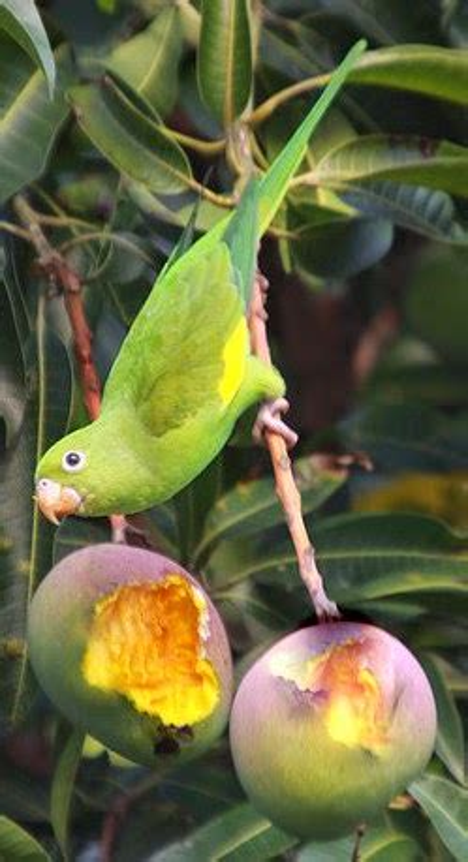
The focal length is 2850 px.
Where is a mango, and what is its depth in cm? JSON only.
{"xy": [132, 652], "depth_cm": 107.9}
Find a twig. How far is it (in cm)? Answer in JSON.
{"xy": [74, 316], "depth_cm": 121.0}
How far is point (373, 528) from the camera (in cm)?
132.4
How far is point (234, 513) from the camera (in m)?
1.352
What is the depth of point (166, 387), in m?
1.155
